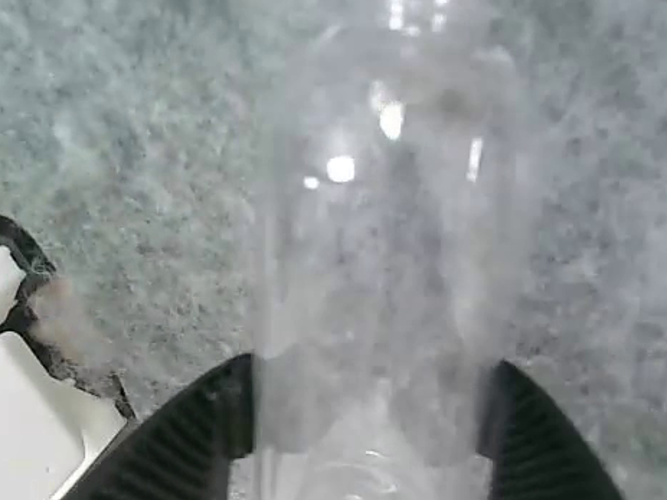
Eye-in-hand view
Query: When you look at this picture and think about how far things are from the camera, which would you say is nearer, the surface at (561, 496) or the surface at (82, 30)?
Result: the surface at (561, 496)
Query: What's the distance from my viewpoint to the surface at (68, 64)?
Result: 143 mm
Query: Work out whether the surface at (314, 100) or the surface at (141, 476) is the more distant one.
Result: the surface at (314, 100)
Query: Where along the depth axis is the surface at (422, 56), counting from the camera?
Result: 107 mm
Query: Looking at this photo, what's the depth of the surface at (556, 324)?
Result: 134 mm
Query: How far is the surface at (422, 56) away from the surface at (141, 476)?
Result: 79 mm
